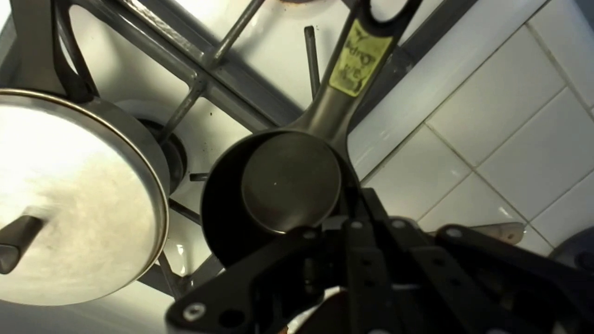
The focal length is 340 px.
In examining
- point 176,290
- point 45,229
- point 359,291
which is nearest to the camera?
point 359,291

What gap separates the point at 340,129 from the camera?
0.493 feet

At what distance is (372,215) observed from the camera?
0.452ft

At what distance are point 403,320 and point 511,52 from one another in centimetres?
30.2

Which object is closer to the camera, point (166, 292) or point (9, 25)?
point (9, 25)

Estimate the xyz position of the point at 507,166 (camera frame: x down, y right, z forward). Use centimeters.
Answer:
(-0.2, 21.4, 34.9)

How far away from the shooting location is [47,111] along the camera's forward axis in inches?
7.74

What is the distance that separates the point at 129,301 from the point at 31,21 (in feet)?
0.996

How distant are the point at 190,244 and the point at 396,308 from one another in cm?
33.4

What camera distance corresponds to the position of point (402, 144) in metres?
0.325

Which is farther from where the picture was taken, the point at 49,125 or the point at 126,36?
the point at 126,36

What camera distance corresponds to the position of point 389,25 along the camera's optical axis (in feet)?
0.410

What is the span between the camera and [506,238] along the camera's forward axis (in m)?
0.380

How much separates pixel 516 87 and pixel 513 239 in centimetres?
17.6

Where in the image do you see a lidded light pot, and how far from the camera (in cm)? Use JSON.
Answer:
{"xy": [79, 199], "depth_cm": 21.5}

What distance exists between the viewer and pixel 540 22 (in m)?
0.286

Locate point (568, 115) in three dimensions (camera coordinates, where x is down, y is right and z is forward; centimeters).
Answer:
(-5.2, 26.1, 33.0)

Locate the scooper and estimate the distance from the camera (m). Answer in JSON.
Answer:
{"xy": [291, 181], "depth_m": 0.175}

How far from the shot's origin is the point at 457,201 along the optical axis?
1.190ft
